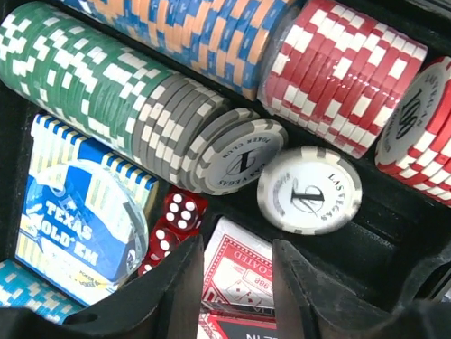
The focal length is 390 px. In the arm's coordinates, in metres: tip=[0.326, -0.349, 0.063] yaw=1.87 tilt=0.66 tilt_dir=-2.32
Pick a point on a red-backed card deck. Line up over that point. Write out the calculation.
Red-backed card deck: pixel (238, 253)
Spot straight below the gripper: (248, 228)
Gap right in the image ≈ -0.005 m
Gap up in the image ≈ -0.012 m
Image right, in the arm's axes = (cos(yaw), sin(yaw)) = (cos(1.87), sin(1.87)) = (-0.295, 0.956)
Image up, in the arm's axes = (-sin(yaw), cos(yaw)) = (-0.956, -0.295)
Move = gap right · image right + gap up · image up = -0.005 · (-0.295, 0.956) + (-0.012) · (-0.956, -0.295) = (0.013, -0.001) m
Goal = tip + move = (0.326, -0.349) + (0.013, -0.001) = (0.339, -0.350) m
Length of the move = √(0.013² + (-0.001)²) = 0.013 m
Lined up before the move (within 0.02 m)? 0.013 < 0.02, so yes
